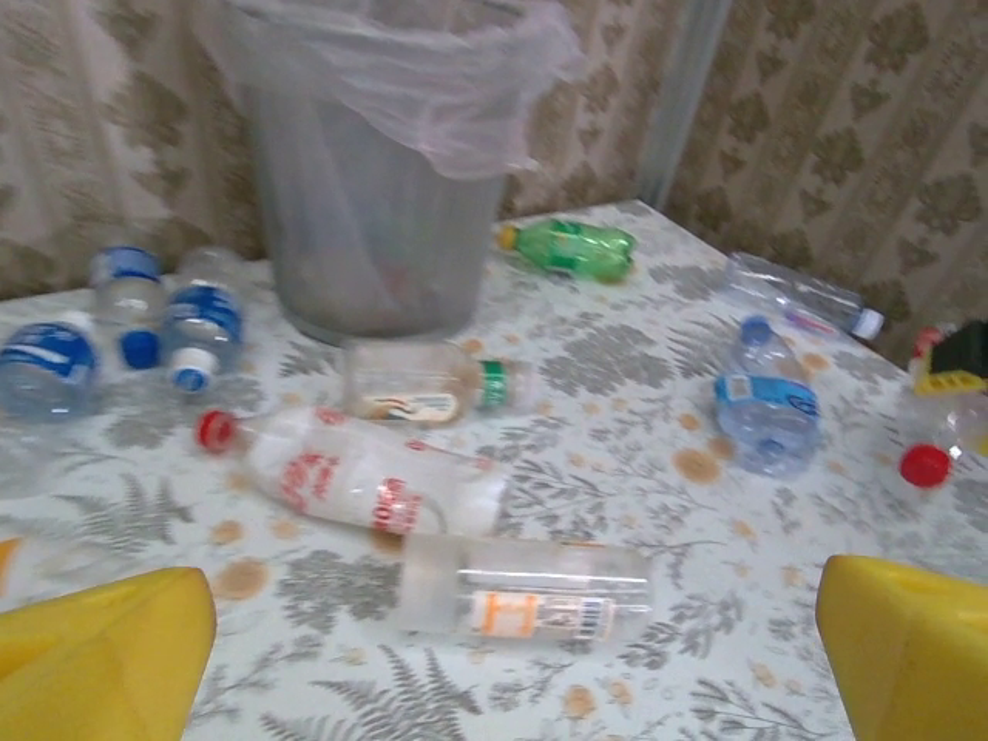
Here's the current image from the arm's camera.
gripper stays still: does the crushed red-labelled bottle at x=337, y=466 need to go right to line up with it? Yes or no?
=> Yes
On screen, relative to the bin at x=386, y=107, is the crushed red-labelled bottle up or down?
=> Down
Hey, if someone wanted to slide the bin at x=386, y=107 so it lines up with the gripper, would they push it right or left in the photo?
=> Right
